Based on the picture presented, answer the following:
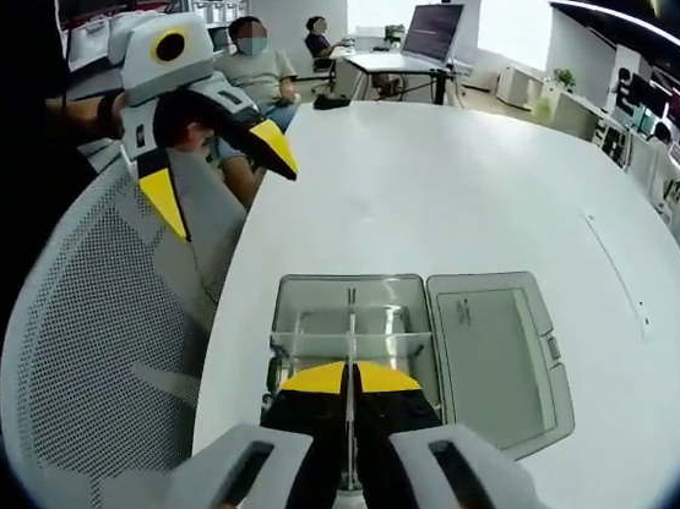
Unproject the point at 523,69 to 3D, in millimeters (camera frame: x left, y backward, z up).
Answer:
(-3466, -2990, 3460)

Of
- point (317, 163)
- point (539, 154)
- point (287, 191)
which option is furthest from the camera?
point (539, 154)

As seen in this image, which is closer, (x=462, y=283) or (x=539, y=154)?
(x=462, y=283)

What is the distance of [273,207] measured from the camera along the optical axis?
34.9 cm

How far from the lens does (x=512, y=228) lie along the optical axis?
1.009ft

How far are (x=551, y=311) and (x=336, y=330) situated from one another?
24.6 cm

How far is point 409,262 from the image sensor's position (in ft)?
0.912

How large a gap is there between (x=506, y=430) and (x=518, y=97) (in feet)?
16.979

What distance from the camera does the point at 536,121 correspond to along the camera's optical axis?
113.45 inches

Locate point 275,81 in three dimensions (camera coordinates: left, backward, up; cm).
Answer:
(37.9, -123.3, 100.4)

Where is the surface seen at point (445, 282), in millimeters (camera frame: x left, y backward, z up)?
(-91, -212, -24)

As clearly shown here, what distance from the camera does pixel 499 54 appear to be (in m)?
2.972

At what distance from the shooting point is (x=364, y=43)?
2003 millimetres

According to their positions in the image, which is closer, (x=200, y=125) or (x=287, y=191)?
(x=200, y=125)

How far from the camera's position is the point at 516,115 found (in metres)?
3.009

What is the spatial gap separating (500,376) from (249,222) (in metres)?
0.333

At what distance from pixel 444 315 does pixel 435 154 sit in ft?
1.143

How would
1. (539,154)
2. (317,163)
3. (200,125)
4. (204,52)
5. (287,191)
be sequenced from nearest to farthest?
(204,52)
(200,125)
(287,191)
(317,163)
(539,154)

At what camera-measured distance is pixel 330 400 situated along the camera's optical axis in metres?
0.078

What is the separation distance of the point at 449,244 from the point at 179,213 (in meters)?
0.277

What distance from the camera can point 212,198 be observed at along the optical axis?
0.299 metres

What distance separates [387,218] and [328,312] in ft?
0.494
